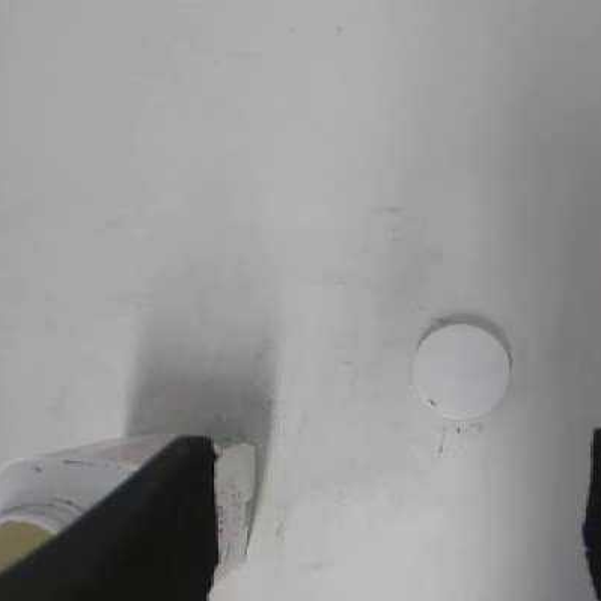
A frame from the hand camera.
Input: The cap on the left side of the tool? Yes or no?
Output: no
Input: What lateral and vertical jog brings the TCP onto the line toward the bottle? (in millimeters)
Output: left 98 mm, then down 53 mm
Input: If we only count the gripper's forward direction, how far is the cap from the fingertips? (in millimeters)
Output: 164 mm
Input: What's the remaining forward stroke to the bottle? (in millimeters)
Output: 69 mm
